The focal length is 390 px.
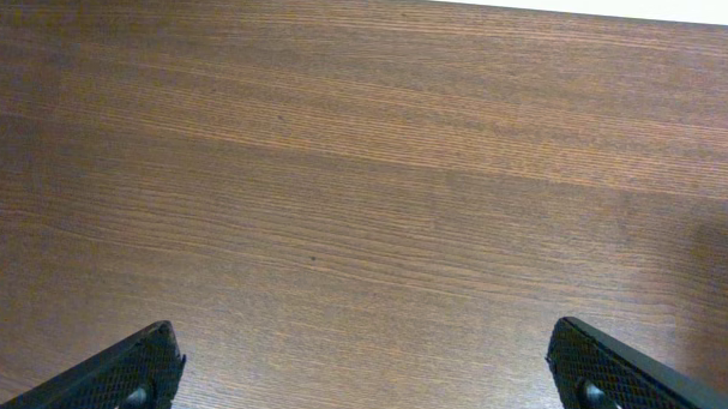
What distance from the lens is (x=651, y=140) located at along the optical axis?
0.32m

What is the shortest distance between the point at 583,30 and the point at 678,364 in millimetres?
287

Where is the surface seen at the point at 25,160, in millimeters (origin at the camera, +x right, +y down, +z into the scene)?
(-326, -43, 377)

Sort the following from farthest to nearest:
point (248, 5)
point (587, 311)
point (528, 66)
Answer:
point (248, 5) > point (528, 66) > point (587, 311)

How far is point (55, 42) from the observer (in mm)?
384

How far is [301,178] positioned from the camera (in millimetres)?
348

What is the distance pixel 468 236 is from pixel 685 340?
18.9 cm

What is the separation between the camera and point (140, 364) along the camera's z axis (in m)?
0.08

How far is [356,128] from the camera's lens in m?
0.35

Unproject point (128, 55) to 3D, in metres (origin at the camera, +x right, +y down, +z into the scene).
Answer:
(-0.227, -0.144, 0.375)

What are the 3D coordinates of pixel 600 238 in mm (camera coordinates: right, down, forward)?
(196, 28, 318)

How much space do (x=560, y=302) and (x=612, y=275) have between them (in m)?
0.05

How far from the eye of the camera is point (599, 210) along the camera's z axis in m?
0.32

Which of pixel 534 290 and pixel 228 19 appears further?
pixel 228 19

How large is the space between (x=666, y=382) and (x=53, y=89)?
495mm

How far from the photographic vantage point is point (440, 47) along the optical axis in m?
0.34

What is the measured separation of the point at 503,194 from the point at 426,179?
0.07 metres

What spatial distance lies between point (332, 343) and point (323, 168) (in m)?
0.15

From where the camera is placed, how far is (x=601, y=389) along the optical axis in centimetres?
7.6

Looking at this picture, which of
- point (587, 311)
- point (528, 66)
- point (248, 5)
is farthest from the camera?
point (248, 5)

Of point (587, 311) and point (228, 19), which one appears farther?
point (228, 19)

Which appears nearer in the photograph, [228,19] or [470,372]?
[470,372]

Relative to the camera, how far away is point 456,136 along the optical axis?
1.106 feet
